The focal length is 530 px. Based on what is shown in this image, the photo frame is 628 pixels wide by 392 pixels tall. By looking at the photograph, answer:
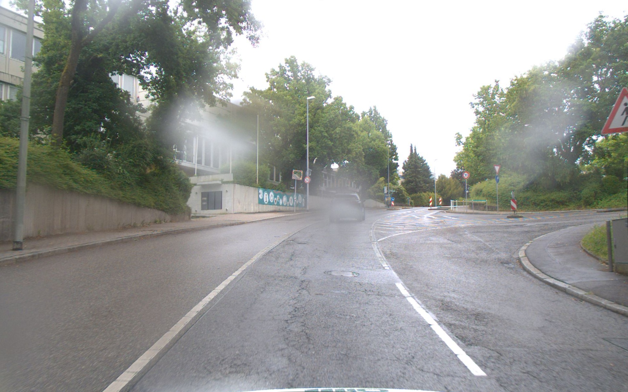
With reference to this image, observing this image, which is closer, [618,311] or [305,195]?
[618,311]

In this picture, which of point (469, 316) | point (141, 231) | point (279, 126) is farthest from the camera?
point (279, 126)

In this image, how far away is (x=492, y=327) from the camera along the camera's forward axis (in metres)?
6.65

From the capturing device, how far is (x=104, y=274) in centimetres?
974

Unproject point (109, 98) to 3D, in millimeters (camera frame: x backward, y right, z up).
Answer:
(-23051, -9139, 3916)

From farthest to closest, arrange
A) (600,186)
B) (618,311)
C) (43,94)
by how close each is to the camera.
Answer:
(600,186)
(43,94)
(618,311)

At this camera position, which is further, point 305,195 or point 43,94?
point 305,195

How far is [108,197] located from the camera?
19.5m

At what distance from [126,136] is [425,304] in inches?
819

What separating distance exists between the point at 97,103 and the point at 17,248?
12.0 meters

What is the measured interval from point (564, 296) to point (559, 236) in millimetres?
7699

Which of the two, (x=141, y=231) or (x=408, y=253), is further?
(x=141, y=231)

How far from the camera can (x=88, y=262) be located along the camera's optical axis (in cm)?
1144

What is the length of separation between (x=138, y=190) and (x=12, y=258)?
12.8 metres

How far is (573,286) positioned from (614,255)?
179 cm

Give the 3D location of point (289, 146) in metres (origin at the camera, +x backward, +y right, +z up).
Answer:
(-57.81, -3.25, 4.82)

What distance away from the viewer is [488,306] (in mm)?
7944

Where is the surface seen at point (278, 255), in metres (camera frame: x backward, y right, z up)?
(-13.83, -1.06, -1.57)

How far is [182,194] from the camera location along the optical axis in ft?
99.6

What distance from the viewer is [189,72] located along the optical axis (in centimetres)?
2559

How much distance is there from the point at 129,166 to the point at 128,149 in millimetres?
896

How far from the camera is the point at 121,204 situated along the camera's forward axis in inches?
822

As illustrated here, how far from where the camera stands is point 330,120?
53.1 metres
